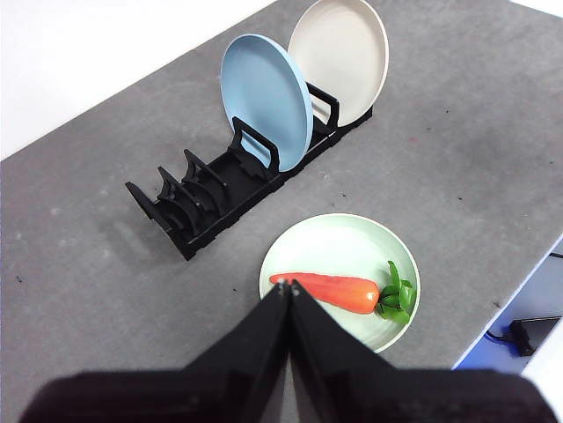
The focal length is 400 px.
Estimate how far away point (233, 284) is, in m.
0.547
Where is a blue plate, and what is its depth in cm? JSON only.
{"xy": [265, 92], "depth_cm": 60.6}
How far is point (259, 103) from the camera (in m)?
0.626
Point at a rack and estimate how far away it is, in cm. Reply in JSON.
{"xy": [194, 207], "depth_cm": 59.1}
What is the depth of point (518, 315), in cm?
126.9
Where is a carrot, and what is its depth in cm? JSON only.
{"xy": [348, 293], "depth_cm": 47.2}
